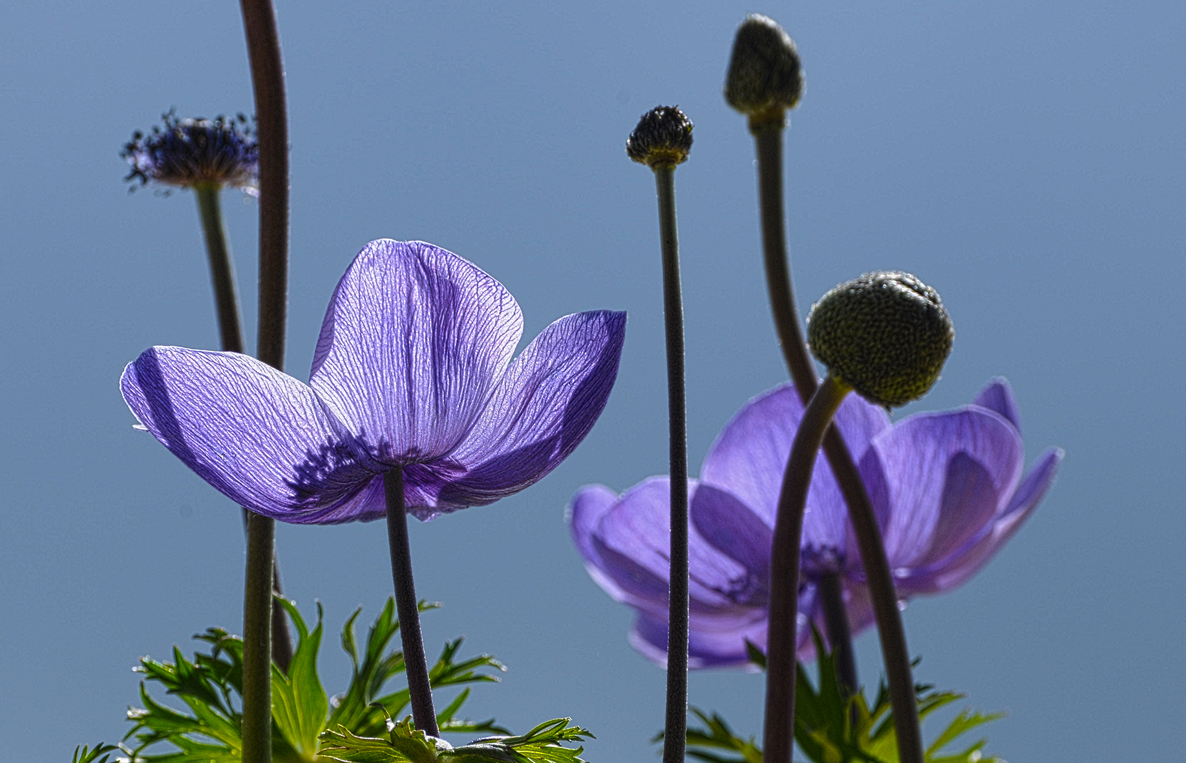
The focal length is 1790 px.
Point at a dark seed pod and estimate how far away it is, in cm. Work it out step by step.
Position in the image: (883, 335)
Opposite edges: (812, 312), (947, 358)
Span in pixels = sqrt((947 - 812)**2 + (358 - 312)**2) = 143 px
True span ~ 1.7 cm
Distance = focal length * true span / span in pixels = 1790 * 1.7 / 143 = 21.3 cm
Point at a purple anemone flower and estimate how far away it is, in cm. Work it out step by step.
Position in the image: (387, 396)
Opposite edges: (152, 431), (618, 356)
Span in pixels = sqrt((618 - 152)**2 + (431 - 356)**2) = 472 px
True span ~ 5.8 cm
Distance = focal length * true span / span in pixels = 1790 * 5.8 / 472 = 22.0 cm
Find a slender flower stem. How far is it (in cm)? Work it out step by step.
Position in the image: (236, 342)
Opposite edges: (208, 183), (286, 670)
Span in pixels = sqrt((286 - 208)**2 + (670 - 183)**2) = 493 px
True span ~ 7.7 cm
Distance = focal length * true span / span in pixels = 1790 * 7.7 / 493 = 28.0 cm
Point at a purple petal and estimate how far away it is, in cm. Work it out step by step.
Position in the image: (248, 433)
Opposite edges: (129, 364), (362, 497)
Span in pixels = sqrt((362 - 129)**2 + (497 - 364)**2) = 268 px
True span ~ 3.2 cm
Distance = focal length * true span / span in pixels = 1790 * 3.2 / 268 = 21.4 cm
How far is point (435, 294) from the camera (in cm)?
22.1
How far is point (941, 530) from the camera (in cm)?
29.7
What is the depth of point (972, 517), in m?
0.293
